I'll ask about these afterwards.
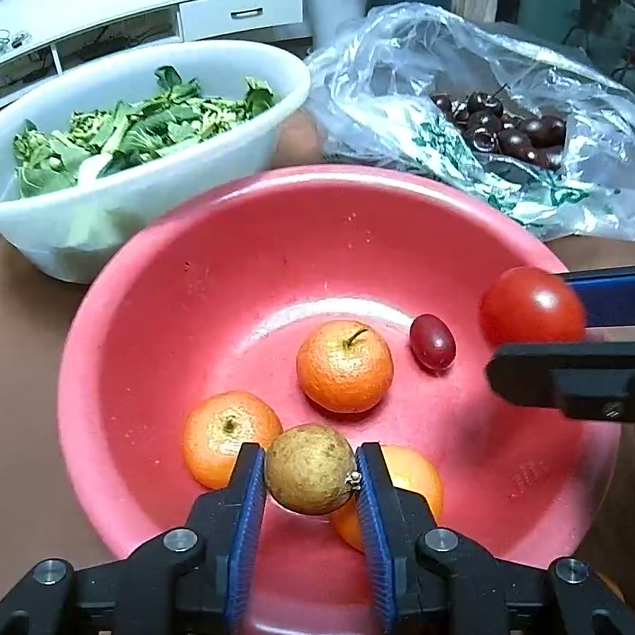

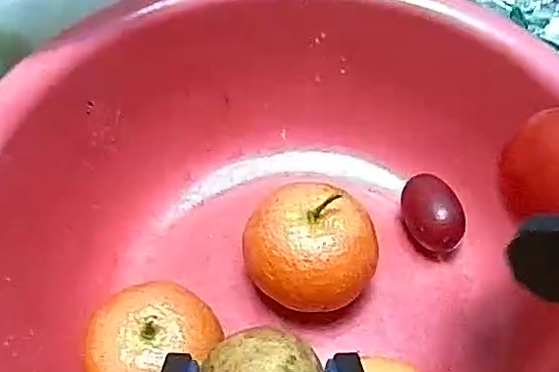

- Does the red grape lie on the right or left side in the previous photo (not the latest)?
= right
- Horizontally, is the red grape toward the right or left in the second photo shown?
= right
